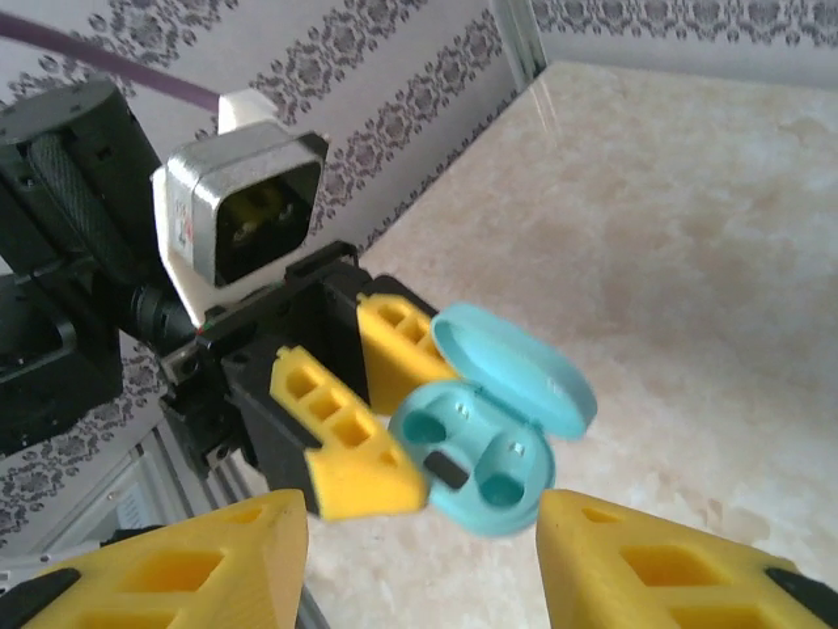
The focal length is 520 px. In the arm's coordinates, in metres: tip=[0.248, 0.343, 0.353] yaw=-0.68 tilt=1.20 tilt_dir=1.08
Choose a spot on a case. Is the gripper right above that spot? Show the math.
Case: at (473, 431)
Going straight down, the gripper lands: below the picture
Offset right in the picture ≈ -0.009 m
Offset up in the picture ≈ 0.048 m
Picture right, in the arm's axes = (cos(yaw), sin(yaw)) = (cos(-0.68), sin(-0.68)) = (0.778, -0.629)
Picture up, in the arm's axes = (-sin(yaw), cos(yaw)) = (0.629, 0.778)
Move = offset right × picture right + offset up × picture up = -0.009 × (0.778, -0.629) + 0.048 × (0.629, 0.778) = (0.023, 0.043) m
Target = tip + move = (0.248, 0.343) + (0.023, 0.043) = (0.271, 0.386) m
Distance to move = √(0.023² + 0.043²) = 0.049 m
Lined up (within 0.02 m)? 0.049 ≥ 0.02, so no
